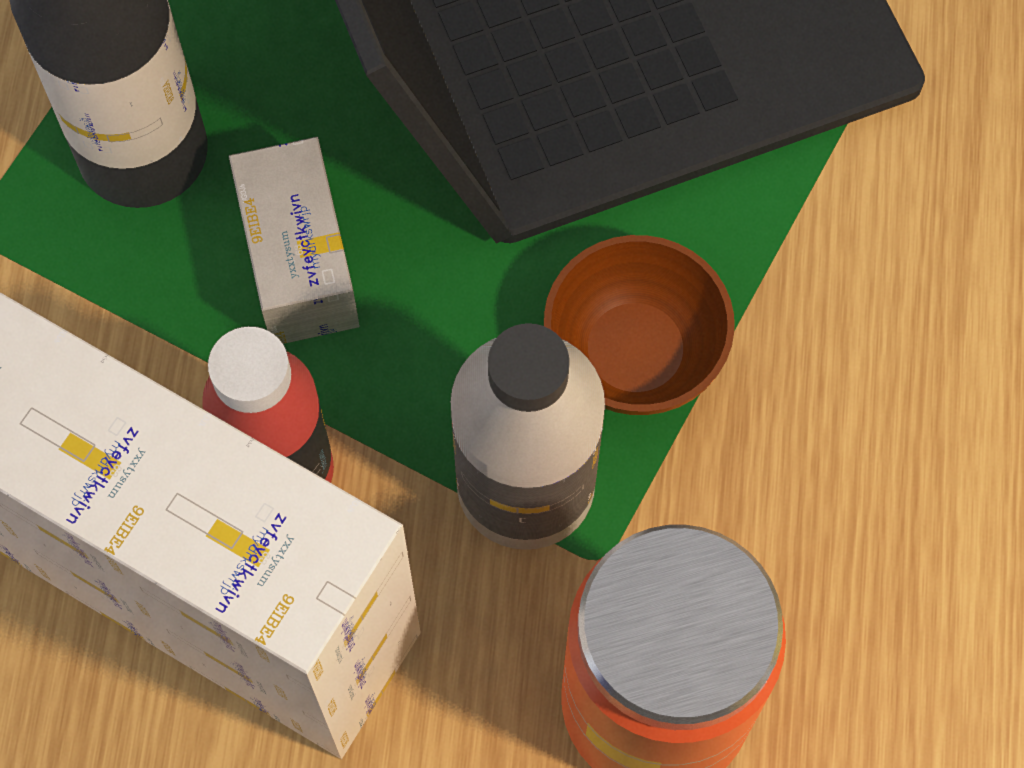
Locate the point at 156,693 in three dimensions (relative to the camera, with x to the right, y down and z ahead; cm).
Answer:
(-14.8, 12.9, 87.4)

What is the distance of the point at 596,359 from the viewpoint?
0.921 metres

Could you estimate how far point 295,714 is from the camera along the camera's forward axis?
821 millimetres

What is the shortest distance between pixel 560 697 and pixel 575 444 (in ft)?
0.428

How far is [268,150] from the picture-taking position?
915 mm

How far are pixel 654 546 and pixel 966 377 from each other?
0.232m

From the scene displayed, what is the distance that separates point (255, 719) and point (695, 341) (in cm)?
24.9

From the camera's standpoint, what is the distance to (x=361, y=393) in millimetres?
920

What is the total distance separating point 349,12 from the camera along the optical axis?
2.505 ft

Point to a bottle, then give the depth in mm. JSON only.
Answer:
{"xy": [268, 397], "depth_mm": 789}

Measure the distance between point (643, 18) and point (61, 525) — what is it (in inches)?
15.35

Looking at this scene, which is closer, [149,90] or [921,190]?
[149,90]

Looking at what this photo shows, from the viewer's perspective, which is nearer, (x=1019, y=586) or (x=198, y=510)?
(x=198, y=510)

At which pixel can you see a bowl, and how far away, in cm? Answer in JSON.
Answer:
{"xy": [644, 321], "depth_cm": 92.8}

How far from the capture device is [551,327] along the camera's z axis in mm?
896

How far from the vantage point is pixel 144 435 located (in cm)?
74.6

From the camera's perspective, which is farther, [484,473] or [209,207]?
[209,207]

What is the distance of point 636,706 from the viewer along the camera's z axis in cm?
73.6

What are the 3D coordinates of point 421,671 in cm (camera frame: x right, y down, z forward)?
(-3.8, 12.0, 87.7)
